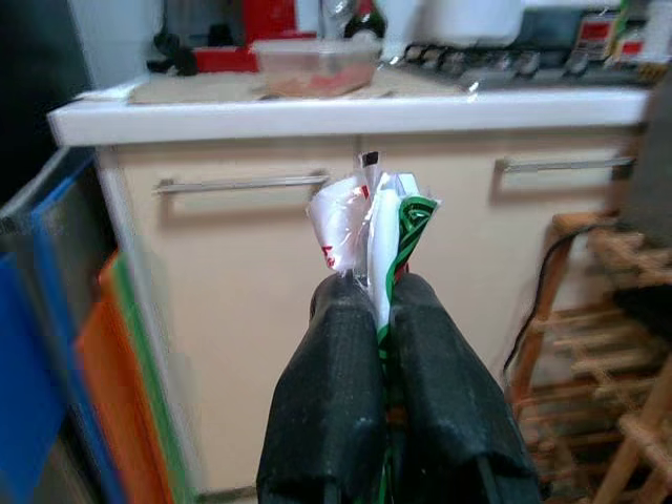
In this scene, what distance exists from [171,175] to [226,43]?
490 mm

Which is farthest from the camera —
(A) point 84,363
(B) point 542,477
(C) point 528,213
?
(B) point 542,477

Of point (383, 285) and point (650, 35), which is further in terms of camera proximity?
point (650, 35)

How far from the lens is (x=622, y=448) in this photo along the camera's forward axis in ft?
1.91

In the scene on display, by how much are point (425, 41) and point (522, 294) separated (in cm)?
59.0

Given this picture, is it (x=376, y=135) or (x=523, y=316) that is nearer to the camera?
(x=376, y=135)

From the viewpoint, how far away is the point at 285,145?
0.55m

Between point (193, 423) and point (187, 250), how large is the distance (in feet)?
1.11

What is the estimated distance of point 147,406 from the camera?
64.0 centimetres

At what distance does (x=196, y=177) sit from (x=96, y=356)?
0.852 feet

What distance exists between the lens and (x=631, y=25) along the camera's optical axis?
0.83m

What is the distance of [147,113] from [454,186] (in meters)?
0.41

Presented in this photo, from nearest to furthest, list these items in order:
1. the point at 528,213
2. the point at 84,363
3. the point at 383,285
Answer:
the point at 383,285, the point at 84,363, the point at 528,213

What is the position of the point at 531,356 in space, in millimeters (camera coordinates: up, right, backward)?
(-187, 347, -764)

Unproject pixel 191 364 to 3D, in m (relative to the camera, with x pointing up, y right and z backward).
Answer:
(-0.180, -0.233, -0.681)

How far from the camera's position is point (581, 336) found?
722 mm

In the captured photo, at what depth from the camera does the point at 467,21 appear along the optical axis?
0.87 m

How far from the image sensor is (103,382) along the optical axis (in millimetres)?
559

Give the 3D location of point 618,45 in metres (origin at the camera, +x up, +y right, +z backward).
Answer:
(0.406, 0.552, -0.836)

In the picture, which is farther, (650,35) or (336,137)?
(650,35)

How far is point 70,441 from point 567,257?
792mm

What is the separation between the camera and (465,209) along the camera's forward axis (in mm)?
641

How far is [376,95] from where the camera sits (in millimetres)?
577
